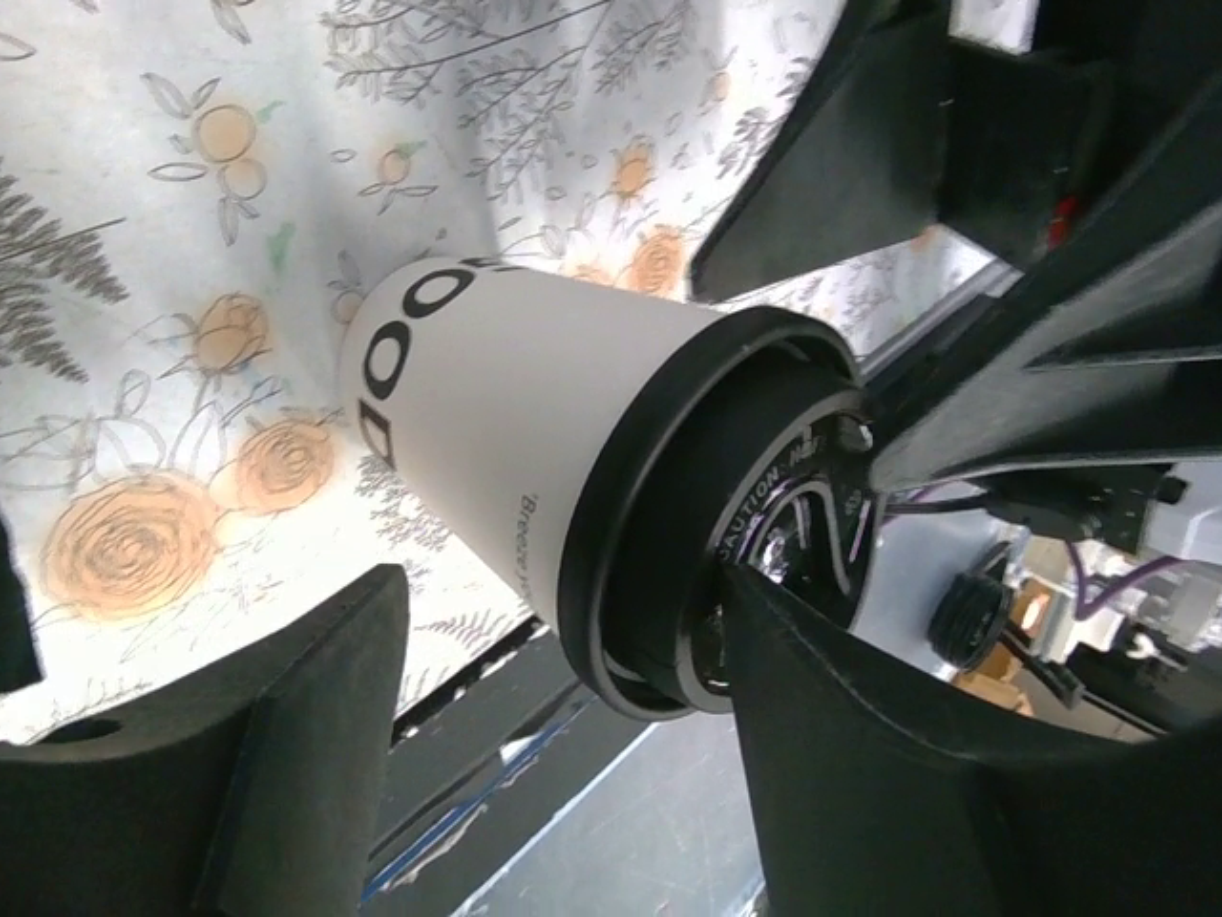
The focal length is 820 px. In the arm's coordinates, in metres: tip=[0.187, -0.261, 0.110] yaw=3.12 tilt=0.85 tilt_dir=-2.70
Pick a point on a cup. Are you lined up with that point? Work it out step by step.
Cup: pixel (510, 432)
Where the gripper would land, going straight down: (566, 570)
Offset right in the image ≈ 0.007 m (measured parallel to the ground, though from here the point appears left of the landing spot)
Offset up in the image ≈ 0.017 m
Image right, in the arm's axes = (cos(yaw), sin(yaw)) = (cos(3.12), sin(3.12)) = (-1.000, 0.022)
Image up, in the arm's axes = (-sin(yaw), cos(yaw)) = (-0.022, -1.000)
Move = offset right × image right + offset up × image up = 0.007 × (-1.000, 0.022) + 0.017 × (-0.022, -1.000) = (-0.007, -0.017) m
Target = tip + move = (0.187, -0.261) + (-0.007, -0.017) = (0.180, -0.278) m
Length of the move = √((-0.007)² + (-0.017)²) = 0.018 m
Lined up (within 0.02 m)? 0.018 < 0.02, so yes
